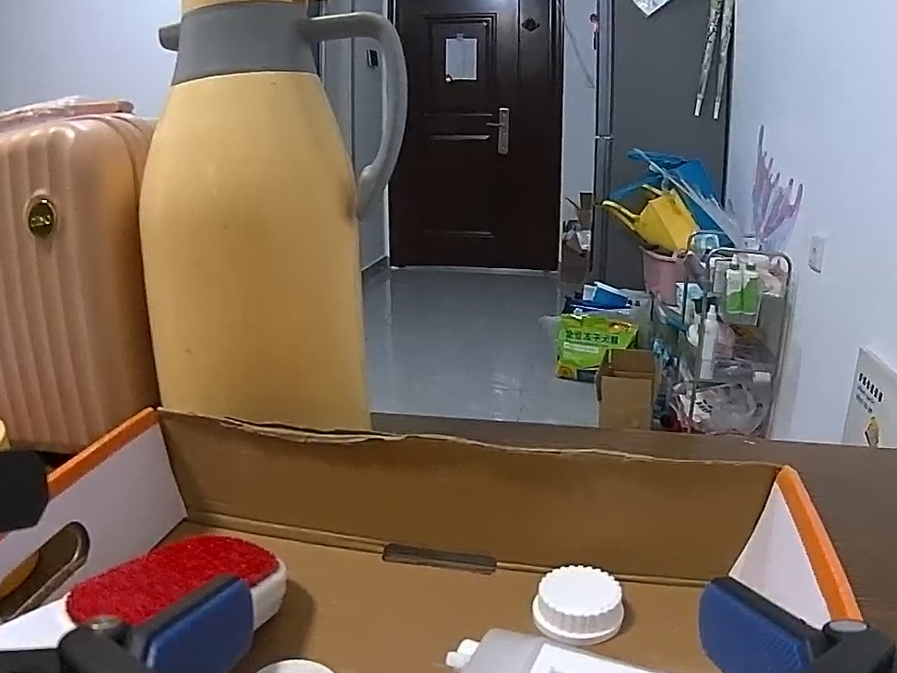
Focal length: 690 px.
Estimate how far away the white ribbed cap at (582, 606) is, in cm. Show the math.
Real size ≈ 4.0 cm
Opposite edges: (532, 606), (624, 606)
Size in the image = 624 - 532 = 92 px
Depth = focal length · real size / size in the image = 690 · 4.0 / 92 = 30.0 cm
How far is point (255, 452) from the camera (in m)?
0.343
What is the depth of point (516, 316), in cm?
365.6
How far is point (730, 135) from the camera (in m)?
2.509
